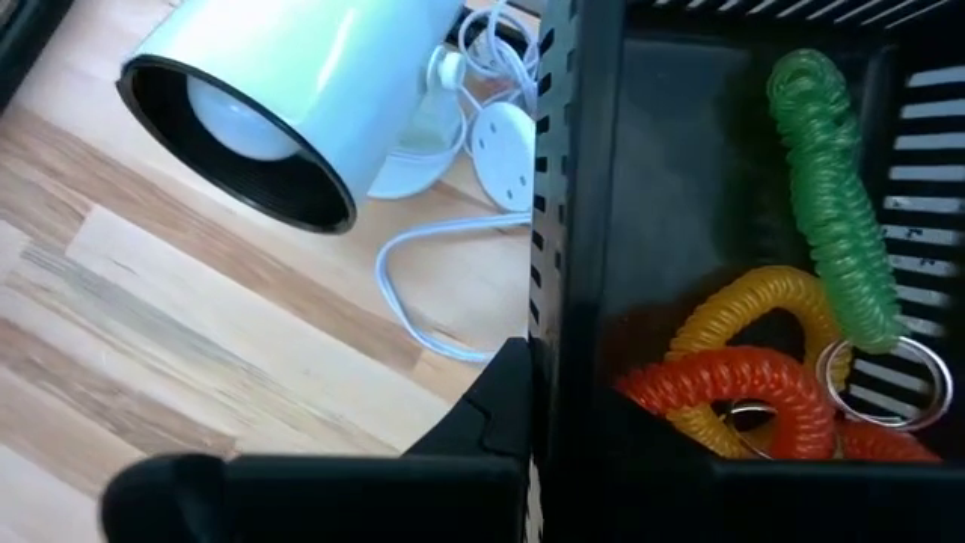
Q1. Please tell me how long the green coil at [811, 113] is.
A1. Roughly 8.6 cm at its longest.

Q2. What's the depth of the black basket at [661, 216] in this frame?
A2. Depth: 14.3 cm.

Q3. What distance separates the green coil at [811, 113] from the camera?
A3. 13.7 cm or so.

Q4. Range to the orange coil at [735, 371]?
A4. About 12.0 cm from the camera.

